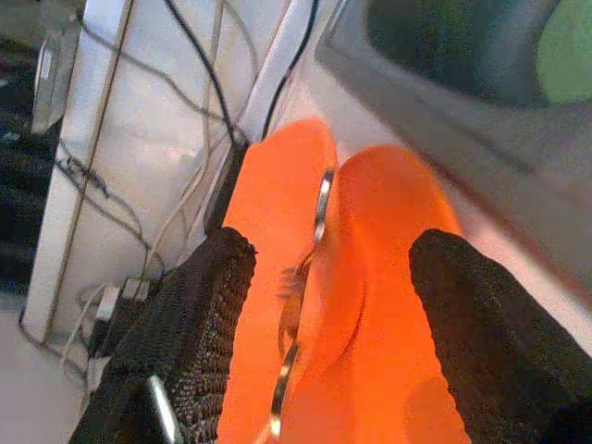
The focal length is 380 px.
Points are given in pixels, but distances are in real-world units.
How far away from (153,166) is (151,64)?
0.14 meters

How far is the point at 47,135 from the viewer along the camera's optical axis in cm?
45.0

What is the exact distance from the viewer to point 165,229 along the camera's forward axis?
580 millimetres

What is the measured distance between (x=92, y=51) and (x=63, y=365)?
0.50 meters

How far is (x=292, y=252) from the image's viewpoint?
0.26 meters

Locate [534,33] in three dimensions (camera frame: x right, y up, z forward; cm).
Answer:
(23.2, 18.9, 36.7)

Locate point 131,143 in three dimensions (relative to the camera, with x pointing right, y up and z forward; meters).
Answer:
(-0.223, 0.107, 0.497)

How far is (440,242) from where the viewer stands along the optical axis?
0.09 metres

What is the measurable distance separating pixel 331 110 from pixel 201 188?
27.1cm

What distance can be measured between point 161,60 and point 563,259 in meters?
0.46

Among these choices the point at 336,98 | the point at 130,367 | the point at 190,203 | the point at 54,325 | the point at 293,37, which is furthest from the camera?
the point at 54,325

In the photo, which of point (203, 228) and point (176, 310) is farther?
point (203, 228)

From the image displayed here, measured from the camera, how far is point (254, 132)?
1.638 ft

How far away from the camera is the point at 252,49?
1.507 feet

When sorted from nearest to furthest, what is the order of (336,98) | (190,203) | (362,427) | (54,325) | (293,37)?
(362,427), (336,98), (293,37), (190,203), (54,325)

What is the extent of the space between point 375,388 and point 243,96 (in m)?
0.41

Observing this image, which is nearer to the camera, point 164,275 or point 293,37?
point 293,37

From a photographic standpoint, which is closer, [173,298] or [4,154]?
[173,298]

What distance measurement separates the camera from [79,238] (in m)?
0.57

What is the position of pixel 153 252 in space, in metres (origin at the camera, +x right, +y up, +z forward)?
(-0.226, -0.043, 0.578)

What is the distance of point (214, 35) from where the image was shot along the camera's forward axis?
0.42 metres

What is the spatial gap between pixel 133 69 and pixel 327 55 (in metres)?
0.24

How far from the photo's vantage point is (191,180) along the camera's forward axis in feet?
1.77
